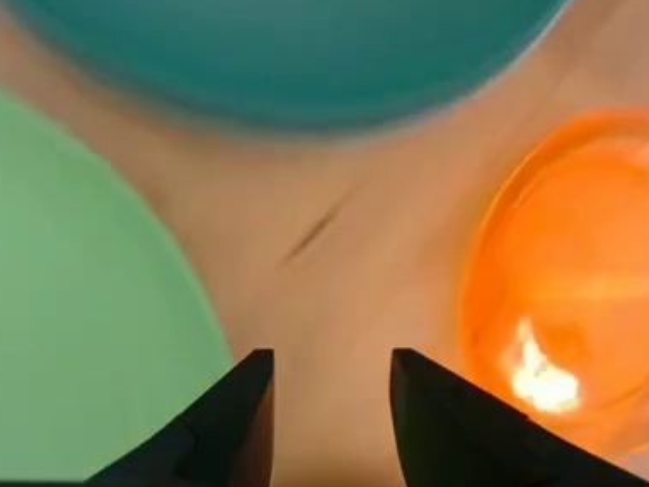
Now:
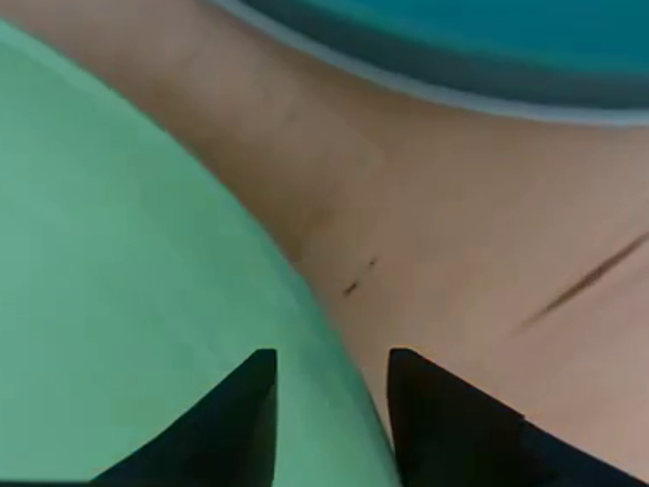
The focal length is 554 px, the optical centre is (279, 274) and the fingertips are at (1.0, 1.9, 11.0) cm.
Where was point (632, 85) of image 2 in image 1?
[318, 124]
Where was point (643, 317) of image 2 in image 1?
[345, 256]
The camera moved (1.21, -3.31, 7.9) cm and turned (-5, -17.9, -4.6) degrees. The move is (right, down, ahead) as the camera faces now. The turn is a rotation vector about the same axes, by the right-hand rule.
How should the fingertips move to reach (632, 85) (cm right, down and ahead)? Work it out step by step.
In image 1: (318, 124)
Lens distortion: small
Corrected for the turn = (318, 124) rotated by (5, 17.9, 4.6) degrees = (522, 67)
Disparity in x = 522 − 632 = -110 px
Pixels from centre = 522 − 279 = 243 px
Depth = (focal length × move right − pixels from centre × move ahead) ÷ disparity = (554 × 1.21 − 243 × 7.9) ÷ (-110) = (670.34 − 1919.7) ÷ (-110) = -1249.36 ÷ (-110) = 11.4 cm
Right of the camera = (x − centre x) × depth ÷ focal length = (632 − 279) × 11.4 ÷ 554 = 7.3 cm
Down from the camera = (y − centre y) × depth ÷ focal length = (85 − 274) × 11.4 ÷ 554 = -3.9 cm
Offset = (right, down, depth) − fingertips = (7.3, -3.9, 11.4) − (1.0, 1.9, 11.0) = (6.3, -5.8, 0.4) cm
Between the fingers? no
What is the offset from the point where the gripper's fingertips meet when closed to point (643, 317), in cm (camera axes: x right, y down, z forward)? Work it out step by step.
In image 1: (345, 256)
Lens distortion: small
Corrected for the turn = (345, 256) rotated by (5, 17.9, 4.6) degrees = (538, 216)
Disparity in x = 538 − 643 = -105 px
Pixels from centre = 538 − 279 = 259 px
Depth = (focal length × move right − pixels from centre × move ahead) ÷ disparity = (554 × 1.21 − 259 × 7.9) ÷ (-105) = (670.34 − 2046.1) ÷ (-105) = -1375.76 ÷ (-105) = 13.1 cm
Right of the camera = (x − centre x) × depth ÷ focal length = (643 − 279) × 13.1 ÷ 554 = 8.6 cm
Down from the camera = (y − centre y) × depth ÷ focal length = (317 − 274) × 13.1 ÷ 554 = 1.0 cm
Offset = (right, down, depth) − fingertips = (8.6, 1.0, 13.1) − (1.0, 1.9, 11.0) = (7.6, -0.9, 2.1) cm
Between the fingers? no
